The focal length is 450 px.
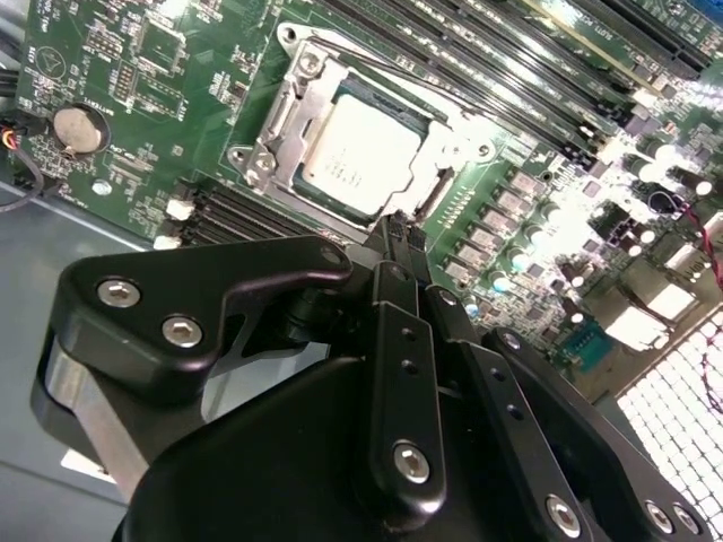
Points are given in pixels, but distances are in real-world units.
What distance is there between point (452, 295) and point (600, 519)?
6.5cm

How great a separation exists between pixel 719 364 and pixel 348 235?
16.6cm

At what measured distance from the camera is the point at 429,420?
0.240ft

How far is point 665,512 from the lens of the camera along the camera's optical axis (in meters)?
0.081

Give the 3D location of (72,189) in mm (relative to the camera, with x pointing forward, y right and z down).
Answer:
(213, -138, -38)

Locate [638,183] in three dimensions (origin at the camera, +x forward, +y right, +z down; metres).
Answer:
(0.201, 0.126, -0.038)

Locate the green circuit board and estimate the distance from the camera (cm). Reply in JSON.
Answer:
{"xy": [136, 114], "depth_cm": 19.5}

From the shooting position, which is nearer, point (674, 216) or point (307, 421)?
point (307, 421)

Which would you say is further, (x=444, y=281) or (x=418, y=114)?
(x=444, y=281)

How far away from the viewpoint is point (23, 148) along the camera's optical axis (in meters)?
0.204

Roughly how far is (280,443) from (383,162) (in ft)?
0.483

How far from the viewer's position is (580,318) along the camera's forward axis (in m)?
0.223

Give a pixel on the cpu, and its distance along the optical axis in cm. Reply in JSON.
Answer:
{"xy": [357, 158], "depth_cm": 19.2}

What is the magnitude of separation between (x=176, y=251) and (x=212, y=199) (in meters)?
0.128

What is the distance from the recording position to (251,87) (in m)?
0.188

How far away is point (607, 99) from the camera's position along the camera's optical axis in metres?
0.180

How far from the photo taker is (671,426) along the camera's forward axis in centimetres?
18.6

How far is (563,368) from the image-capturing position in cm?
24.9

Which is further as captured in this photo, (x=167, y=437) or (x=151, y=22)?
(x=151, y=22)
